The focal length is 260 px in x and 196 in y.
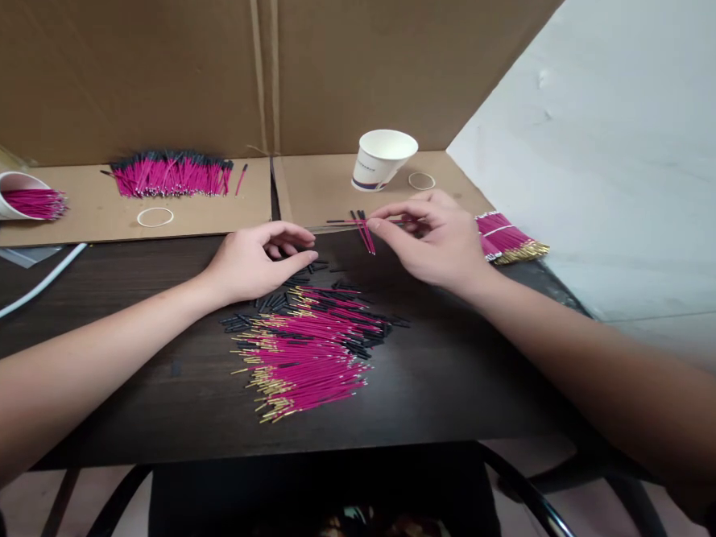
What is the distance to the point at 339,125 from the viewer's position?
39.5 centimetres

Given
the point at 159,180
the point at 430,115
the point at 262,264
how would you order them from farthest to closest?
the point at 430,115
the point at 159,180
the point at 262,264

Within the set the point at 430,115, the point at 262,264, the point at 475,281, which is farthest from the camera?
the point at 430,115

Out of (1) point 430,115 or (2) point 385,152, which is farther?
(1) point 430,115

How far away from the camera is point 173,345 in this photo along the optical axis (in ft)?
0.76

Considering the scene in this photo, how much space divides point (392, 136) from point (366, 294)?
0.27m

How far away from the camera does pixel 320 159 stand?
1.402 feet

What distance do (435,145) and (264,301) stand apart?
0.45 metres

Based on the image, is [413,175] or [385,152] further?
[413,175]

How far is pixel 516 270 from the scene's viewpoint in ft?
1.33

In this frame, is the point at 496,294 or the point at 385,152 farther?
the point at 385,152

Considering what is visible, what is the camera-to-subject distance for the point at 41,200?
0.24 meters

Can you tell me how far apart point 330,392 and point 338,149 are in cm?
45.7

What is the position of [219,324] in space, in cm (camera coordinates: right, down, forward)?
(-15.0, 8.2, 25.4)

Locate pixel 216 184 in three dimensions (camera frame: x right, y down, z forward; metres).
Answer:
(-0.209, -0.166, 0.340)

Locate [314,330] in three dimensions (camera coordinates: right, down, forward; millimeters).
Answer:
(-48, 90, 277)

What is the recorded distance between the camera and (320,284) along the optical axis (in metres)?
0.31

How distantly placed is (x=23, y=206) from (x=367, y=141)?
46.1 centimetres

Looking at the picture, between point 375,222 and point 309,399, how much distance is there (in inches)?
9.54

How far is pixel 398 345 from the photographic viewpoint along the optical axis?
0.979 ft

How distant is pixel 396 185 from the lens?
17.21 inches

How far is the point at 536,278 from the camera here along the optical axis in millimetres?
401

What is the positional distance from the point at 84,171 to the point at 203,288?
359 mm
